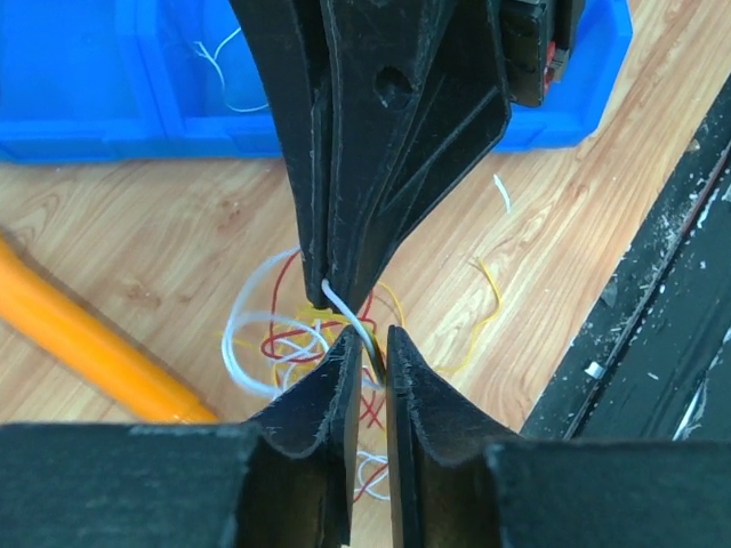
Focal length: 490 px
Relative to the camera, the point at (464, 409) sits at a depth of 3.4 inches.
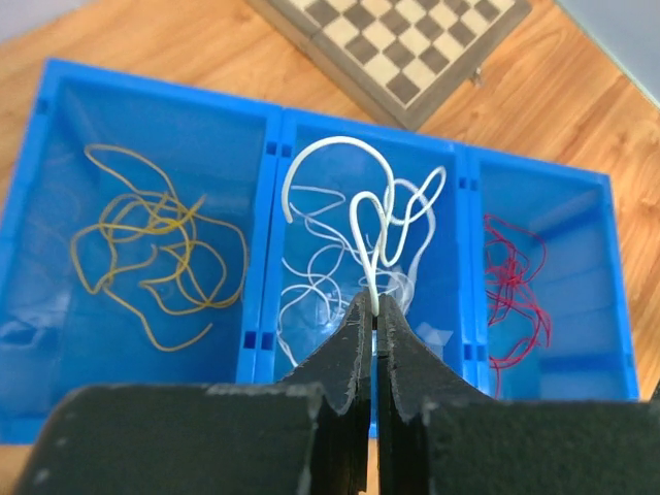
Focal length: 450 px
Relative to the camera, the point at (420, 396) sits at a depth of 2.8 inches.
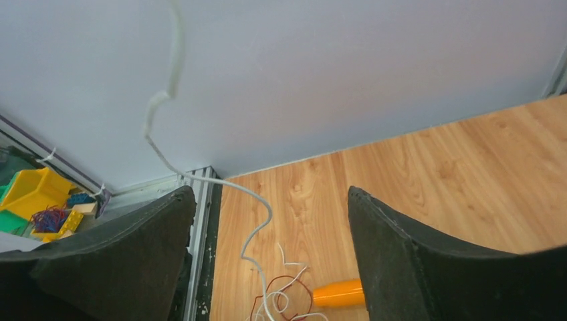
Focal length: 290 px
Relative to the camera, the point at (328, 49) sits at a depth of 18.6 inches.
